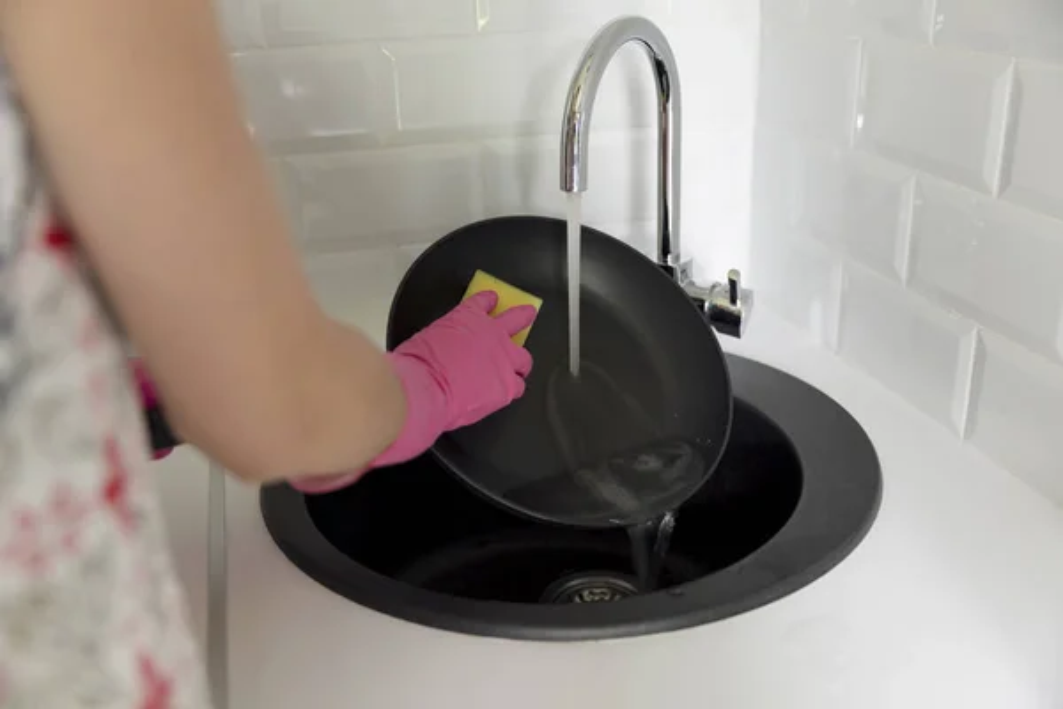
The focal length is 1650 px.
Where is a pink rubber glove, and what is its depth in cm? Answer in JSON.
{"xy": [450, 380], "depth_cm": 113.9}
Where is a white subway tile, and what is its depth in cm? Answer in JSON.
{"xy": [511, 84], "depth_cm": 139.2}
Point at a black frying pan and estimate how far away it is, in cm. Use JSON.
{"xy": [615, 397], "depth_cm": 131.0}
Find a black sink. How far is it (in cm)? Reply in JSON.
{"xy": [555, 569], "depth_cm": 135.2}
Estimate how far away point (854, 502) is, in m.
1.141
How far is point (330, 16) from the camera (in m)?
1.338
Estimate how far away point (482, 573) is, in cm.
133.5
